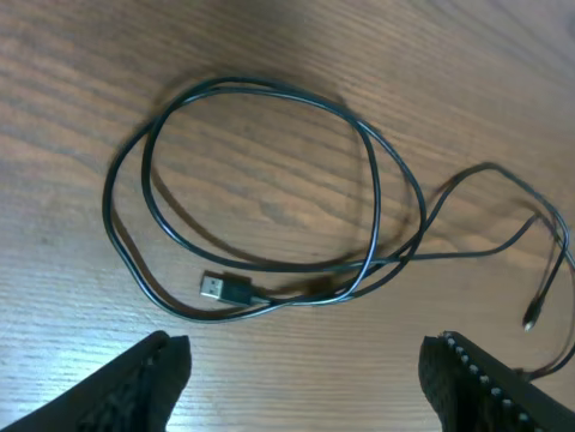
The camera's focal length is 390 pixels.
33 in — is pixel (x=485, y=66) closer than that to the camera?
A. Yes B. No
A.
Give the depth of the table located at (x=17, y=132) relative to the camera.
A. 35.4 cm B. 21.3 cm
B.
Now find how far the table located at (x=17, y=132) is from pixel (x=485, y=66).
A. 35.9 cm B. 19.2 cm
A.
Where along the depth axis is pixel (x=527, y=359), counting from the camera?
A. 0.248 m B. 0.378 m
B.
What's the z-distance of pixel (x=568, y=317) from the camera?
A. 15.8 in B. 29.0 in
A.
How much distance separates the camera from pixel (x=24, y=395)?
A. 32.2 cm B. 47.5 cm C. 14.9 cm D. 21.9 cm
D.
